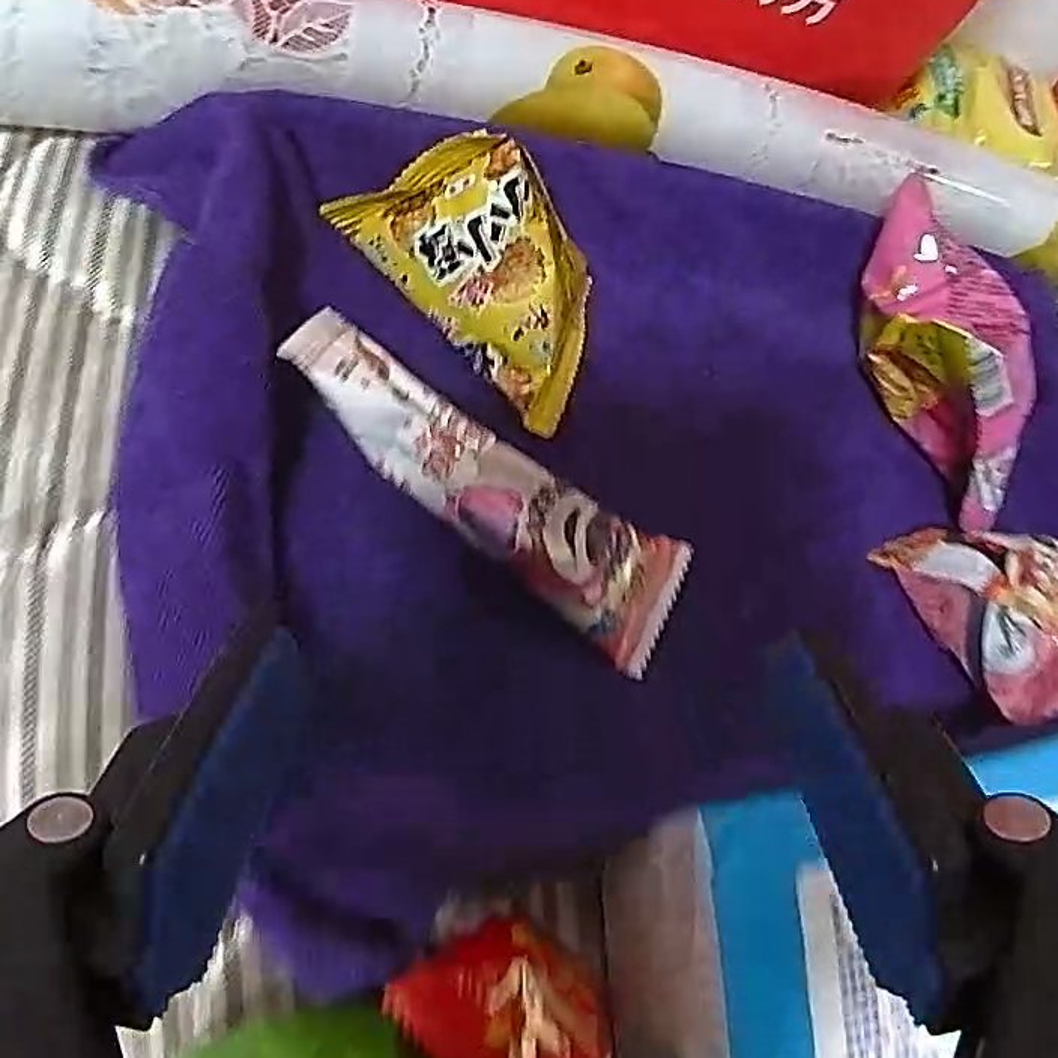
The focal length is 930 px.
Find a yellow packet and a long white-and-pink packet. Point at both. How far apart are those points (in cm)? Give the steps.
Yellow packet: at (472, 274), depth ~ 24.9 cm
Long white-and-pink packet: at (495, 507), depth ~ 22.7 cm
Difference in the image plane ~ 6.1 cm
Depth difference = 24.9 - 22.7 = 2.2 cm
Total distance = sqrt(difference in the image plane**2 + depth difference**2) = sqrt(6.1**2 + 2.2**2) = 6.5 cm
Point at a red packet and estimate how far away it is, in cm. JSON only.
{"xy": [517, 1018], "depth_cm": 14.7}
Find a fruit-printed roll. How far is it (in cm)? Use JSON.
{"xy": [405, 48], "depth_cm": 25.8}
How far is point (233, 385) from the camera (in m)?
0.21
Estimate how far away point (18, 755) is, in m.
0.18
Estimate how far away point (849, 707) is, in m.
0.09
